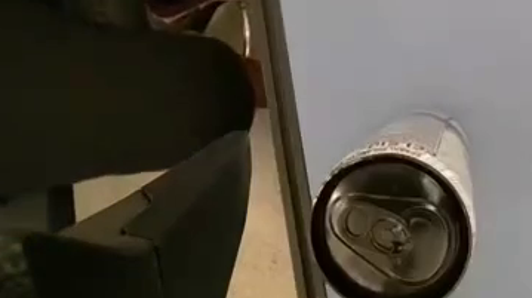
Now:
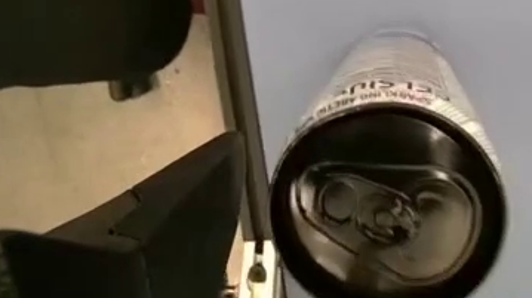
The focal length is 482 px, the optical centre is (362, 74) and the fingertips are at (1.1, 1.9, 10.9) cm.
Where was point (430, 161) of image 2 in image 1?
[420, 195]
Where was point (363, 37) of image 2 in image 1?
[392, 117]
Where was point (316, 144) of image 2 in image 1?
[343, 181]
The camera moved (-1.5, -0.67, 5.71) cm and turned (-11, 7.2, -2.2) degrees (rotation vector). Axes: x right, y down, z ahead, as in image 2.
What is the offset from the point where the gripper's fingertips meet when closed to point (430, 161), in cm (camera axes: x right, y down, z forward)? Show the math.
Match in image 1: (420, 195)
Lens distortion: small
With the camera's turn undone = (420, 195) rotated by (11, -7.2, 2.2) degrees = (355, 100)
Shift in x = 355 − 430 = -75 px
Pixels from centre = 355 − 362 = -7 px
Depth = (focal length × move right − pixels from centre × move ahead) ÷ shift = (482 × (-1.5) − (-7) × 5.71) ÷ (-75) = (-723 − (-39.97)) ÷ (-75) = -683.03 ÷ (-75) = 9.1 cm
Right of the camera = (x − centre x) × depth ÷ focal length = (430 − 362) × 9.1 ÷ 482 = 1.3 cm
Down from the camera = (y − centre y) × depth ÷ focal length = (161 − 74) × 9.1 ÷ 482 = 1.6 cm
From the fingertips = (right, down, depth) − fingertips = (1.3, 1.6, 9.1) − (1.1, 1.9, 10.9) = (0.2, -0.3, -1.8) cm
Is that point where the fingertips would close? yes
